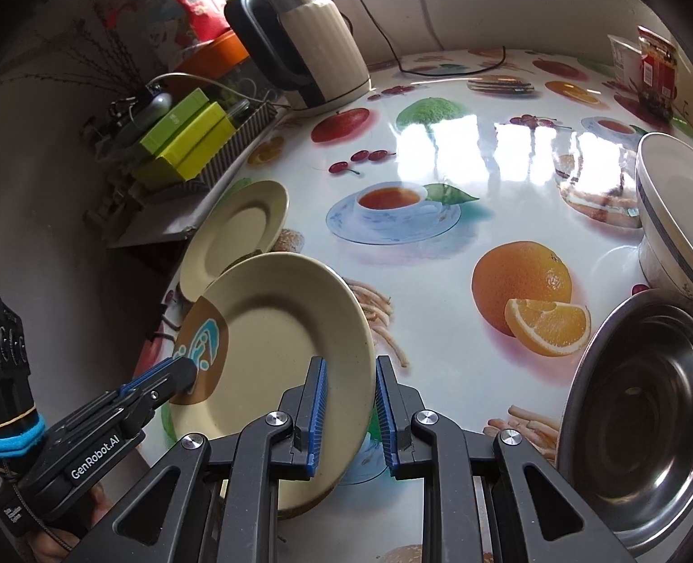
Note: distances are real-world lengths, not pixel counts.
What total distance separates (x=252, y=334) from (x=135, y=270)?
3.266 ft

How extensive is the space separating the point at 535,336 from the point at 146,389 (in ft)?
0.738

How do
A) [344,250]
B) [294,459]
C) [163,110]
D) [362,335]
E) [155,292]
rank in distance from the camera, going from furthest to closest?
[155,292] > [163,110] > [344,250] > [362,335] > [294,459]

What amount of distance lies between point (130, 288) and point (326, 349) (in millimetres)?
1049

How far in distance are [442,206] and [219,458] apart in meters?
0.202

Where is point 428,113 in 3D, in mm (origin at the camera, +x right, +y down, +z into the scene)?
(93, -194, 267)

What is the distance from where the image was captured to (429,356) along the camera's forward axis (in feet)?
0.480

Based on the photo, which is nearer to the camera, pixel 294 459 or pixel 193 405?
pixel 294 459

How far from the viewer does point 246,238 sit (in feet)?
0.850

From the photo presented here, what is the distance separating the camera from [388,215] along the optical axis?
210 mm

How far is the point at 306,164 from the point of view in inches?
11.84

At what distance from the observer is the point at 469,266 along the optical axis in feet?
0.531

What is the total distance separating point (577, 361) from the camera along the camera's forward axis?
106 mm

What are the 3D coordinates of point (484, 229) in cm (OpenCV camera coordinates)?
(9.3, -3.6, 17.0)

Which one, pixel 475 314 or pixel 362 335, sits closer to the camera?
pixel 362 335

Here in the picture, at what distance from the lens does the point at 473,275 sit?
0.158m

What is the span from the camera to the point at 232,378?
0.153 metres

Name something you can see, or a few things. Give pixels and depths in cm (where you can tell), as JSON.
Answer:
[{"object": "steel bowl", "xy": [636, 419]}, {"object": "red jar", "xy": [658, 72]}, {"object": "cream kettle", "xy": [311, 54]}, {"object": "table", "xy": [460, 122], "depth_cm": 23.8}]
